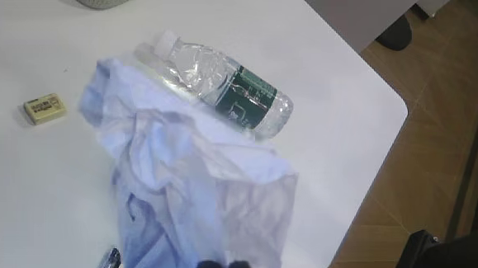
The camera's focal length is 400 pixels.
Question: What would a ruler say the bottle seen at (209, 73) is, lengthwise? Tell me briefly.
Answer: Looks like 18 centimetres.

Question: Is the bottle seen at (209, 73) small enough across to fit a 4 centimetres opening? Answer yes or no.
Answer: No

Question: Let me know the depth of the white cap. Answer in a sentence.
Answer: It's 48 centimetres away.

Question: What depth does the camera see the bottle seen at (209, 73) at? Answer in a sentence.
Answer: Its depth is about 48 centimetres.

